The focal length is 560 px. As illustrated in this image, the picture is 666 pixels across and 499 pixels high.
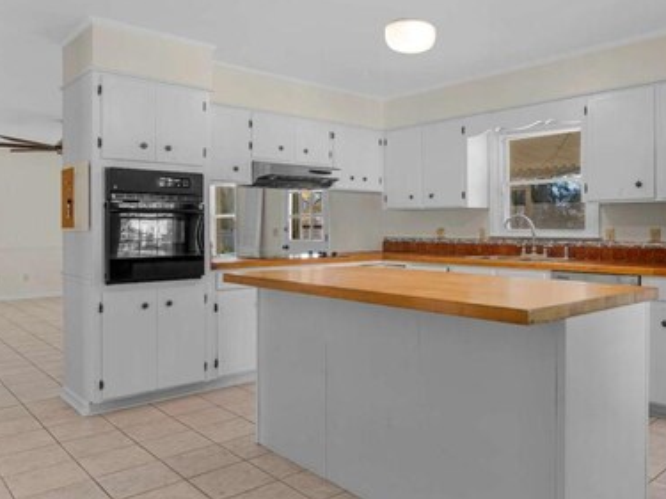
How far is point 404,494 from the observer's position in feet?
7.74

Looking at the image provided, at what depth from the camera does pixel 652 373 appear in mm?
3388

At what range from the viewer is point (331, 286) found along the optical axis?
2424 millimetres

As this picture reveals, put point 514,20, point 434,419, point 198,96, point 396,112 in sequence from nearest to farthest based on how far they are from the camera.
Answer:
point 434,419 < point 514,20 < point 198,96 < point 396,112

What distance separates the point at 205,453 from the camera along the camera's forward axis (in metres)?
3.23

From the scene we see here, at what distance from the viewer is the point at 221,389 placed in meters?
4.50

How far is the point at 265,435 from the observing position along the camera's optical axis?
128 inches

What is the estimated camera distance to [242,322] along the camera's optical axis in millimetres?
4574

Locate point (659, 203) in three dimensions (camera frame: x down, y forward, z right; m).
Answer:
(-0.34, 3.84, 2.40)

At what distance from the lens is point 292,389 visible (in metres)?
3.01

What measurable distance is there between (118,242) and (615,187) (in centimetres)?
348

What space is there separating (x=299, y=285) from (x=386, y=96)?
12.1 ft

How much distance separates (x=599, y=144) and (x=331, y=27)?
2134 mm

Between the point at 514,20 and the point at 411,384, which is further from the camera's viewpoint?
the point at 514,20

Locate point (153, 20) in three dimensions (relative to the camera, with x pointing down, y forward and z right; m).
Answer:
(-1.49, 3.82, -1.14)

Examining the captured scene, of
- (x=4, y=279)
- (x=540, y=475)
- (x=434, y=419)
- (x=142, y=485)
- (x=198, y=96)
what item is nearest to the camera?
(x=540, y=475)

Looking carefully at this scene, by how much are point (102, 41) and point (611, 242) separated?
3.86 metres

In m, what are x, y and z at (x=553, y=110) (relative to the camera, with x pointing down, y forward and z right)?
(-1.12, 4.31, 1.78)

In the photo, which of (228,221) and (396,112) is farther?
(396,112)

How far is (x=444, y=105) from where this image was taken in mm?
5217

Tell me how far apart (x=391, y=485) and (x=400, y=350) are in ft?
1.91

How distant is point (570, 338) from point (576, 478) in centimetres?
47
